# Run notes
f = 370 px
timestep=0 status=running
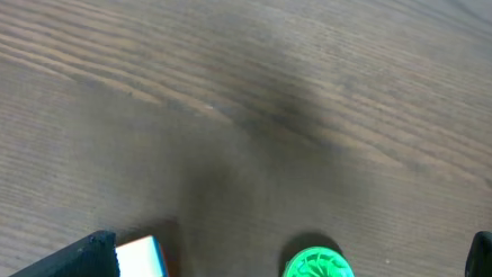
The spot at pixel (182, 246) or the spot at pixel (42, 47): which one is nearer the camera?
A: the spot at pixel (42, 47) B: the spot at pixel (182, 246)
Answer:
B: the spot at pixel (182, 246)
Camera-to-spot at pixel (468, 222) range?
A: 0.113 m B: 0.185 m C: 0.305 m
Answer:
C: 0.305 m
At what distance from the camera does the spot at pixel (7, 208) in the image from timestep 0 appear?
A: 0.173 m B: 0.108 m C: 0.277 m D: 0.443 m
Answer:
C: 0.277 m
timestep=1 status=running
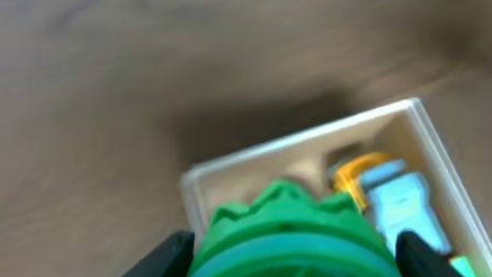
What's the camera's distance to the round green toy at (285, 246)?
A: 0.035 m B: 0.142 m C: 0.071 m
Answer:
C: 0.071 m
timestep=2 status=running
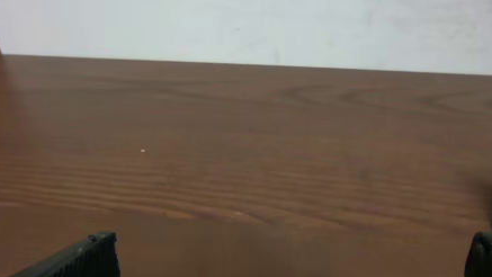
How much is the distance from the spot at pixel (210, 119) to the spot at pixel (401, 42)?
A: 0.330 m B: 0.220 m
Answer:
A: 0.330 m
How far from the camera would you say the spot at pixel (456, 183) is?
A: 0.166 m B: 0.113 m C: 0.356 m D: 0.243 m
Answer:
C: 0.356 m
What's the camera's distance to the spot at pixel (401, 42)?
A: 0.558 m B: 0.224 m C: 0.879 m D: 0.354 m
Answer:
A: 0.558 m
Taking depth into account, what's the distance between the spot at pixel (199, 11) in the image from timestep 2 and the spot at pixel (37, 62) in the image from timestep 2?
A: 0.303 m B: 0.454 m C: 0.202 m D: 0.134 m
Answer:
A: 0.303 m
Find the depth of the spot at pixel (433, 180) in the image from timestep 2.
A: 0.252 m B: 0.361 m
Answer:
B: 0.361 m
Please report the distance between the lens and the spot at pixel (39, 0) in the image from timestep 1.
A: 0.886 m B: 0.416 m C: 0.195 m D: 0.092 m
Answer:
B: 0.416 m
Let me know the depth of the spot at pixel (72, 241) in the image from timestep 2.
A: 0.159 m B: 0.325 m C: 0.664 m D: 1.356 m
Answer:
B: 0.325 m
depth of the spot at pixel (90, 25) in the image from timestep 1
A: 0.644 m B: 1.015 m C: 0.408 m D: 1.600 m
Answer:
C: 0.408 m
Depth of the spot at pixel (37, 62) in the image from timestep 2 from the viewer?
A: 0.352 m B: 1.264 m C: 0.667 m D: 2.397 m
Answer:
C: 0.667 m
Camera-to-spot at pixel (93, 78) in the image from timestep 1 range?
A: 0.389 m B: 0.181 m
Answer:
A: 0.389 m
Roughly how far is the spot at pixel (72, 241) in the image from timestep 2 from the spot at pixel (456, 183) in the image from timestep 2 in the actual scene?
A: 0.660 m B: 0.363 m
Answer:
B: 0.363 m
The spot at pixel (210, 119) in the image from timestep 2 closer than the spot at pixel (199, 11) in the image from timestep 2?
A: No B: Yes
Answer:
B: Yes
